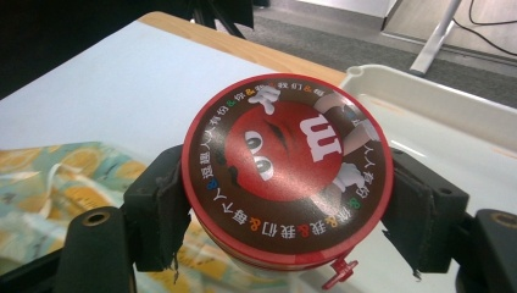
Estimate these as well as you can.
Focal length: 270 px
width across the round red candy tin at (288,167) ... 6.1cm
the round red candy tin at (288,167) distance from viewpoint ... 7.9cm
